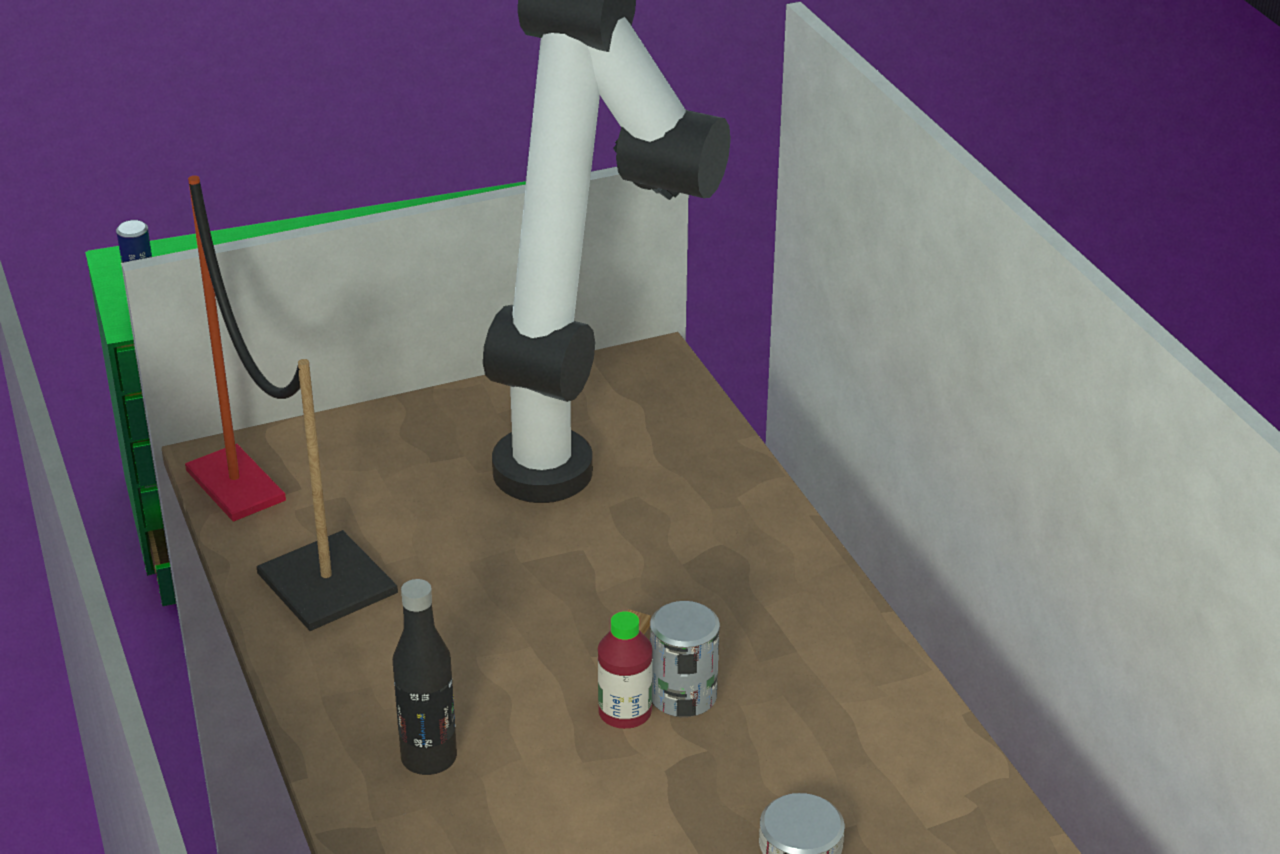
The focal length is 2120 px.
<question>Which is nearer in depth, the can at 684,658 or the spot at pixel 747,512?</question>
<answer>can at 684,658</answer>
<question>Can you tell how far the bottle at 625,673 is from the camera? Use cm. Round it. Digits only.</question>
<answer>224</answer>
<question>what is distance of the spot at pixel 558,39 to the camera
Use cm. Round it. Digits only.</question>
<answer>238</answer>
